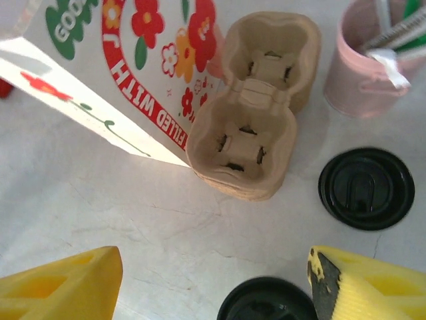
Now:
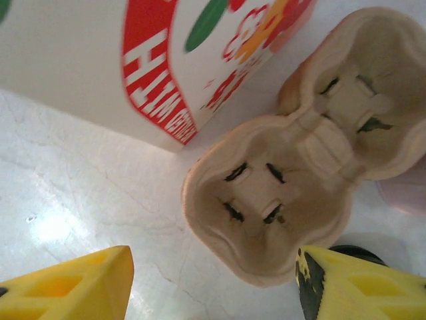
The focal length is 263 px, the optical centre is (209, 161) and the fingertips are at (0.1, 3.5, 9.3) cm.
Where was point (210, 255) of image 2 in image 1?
[249, 222]
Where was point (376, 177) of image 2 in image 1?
[295, 90]
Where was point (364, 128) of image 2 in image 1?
[286, 77]
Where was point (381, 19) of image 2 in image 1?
[247, 20]
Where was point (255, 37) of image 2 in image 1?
[182, 62]
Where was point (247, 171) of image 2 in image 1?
[229, 138]
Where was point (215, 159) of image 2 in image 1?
[195, 130]
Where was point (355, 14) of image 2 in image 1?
[232, 26]
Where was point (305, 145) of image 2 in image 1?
[242, 97]
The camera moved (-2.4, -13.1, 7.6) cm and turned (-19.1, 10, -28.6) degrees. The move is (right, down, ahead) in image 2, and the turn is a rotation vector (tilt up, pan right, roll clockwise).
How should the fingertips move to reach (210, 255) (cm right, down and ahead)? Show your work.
In image 1: (249, 222)
Lens distortion: small
With the camera's turn undone = (249, 222) rotated by (19.1, -10, 28.6) degrees = (192, 137)
Disparity in y = 137 - 255 = -118 px
Pixels from centre = 137 - 161 = -24 px
Depth = (focal length * move down - pixels from centre * move ahead) / disparity = (263 * (-13.1) - (-24) * 7.6) / (-118) = (-3445.3 - (-182.4)) / (-118) = -3262.9 / (-118) = 27.7 cm
Right of the camera = (x - centre x) * depth / focal length = (210 - 209) * 27.7 / 263 = 0.1 cm
Down from the camera = (y - centre y) * depth / focal length = (255 - 161) * 27.7 / 263 = 9.9 cm
Offset = (right, down, depth) - fingertips = (0.1, 9.9, 27.7) - (0.1, 3.5, 9.3) = (0.0, 6.4, 18.4) cm
Between the fingers? no
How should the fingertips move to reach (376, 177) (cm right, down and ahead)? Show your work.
In image 1: (295, 90)
Lens distortion: small
With the camera's turn undone = (295, 90) rotated by (19.1, -10, 28.6) degrees = (303, 39)
Disparity in y = 39 - 177 = -138 px
Pixels from centre = 39 - 161 = -122 px
Depth = (focal length * move down - pixels from centre * move ahead) / disparity = (263 * (-13.1) - (-122) * 7.6) / (-138) = (-3445.3 - (-927.2)) / (-138) = -2518.1 / (-138) = 18.2 cm
Right of the camera = (x - centre x) * depth / focal length = (376 - 209) * 18.2 / 263 = 11.6 cm
Down from the camera = (y - centre y) * depth / focal length = (177 - 161) * 18.2 / 263 = 1.1 cm
Offset = (right, down, depth) - fingertips = (11.6, 1.1, 18.2) - (0.1, 3.5, 9.3) = (11.5, -2.4, 8.9) cm
Between the fingers? no
